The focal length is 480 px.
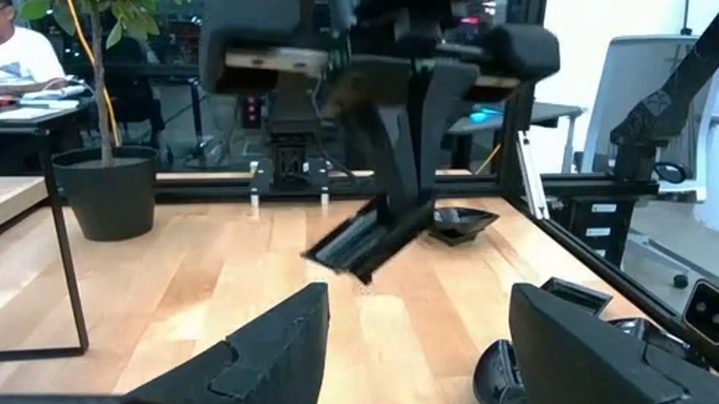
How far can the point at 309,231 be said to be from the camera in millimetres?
657

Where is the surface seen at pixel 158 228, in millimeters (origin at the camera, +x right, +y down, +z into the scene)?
(-273, 37, 656)

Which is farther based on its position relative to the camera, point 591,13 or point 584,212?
point 591,13

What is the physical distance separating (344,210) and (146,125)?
281.5cm

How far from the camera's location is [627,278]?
1.730 ft

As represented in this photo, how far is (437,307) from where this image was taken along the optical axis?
1.532 feet

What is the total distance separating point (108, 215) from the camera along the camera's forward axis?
600mm

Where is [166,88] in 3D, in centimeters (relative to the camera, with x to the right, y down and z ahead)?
(-124.6, -73.1, 315.8)

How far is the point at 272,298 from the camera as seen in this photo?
48.0cm

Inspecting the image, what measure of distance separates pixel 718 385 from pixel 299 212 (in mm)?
684

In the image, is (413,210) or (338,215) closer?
(413,210)

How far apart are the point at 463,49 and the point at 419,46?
3.0 cm

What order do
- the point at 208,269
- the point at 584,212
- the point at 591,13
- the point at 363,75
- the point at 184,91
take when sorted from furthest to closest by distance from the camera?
the point at 184,91 > the point at 591,13 > the point at 584,212 > the point at 208,269 > the point at 363,75

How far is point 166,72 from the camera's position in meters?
3.136

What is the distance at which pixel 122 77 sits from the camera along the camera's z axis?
3.024 meters

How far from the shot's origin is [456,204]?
0.771 m

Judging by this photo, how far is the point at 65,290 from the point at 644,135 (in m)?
0.838

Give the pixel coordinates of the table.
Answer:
(30,118)
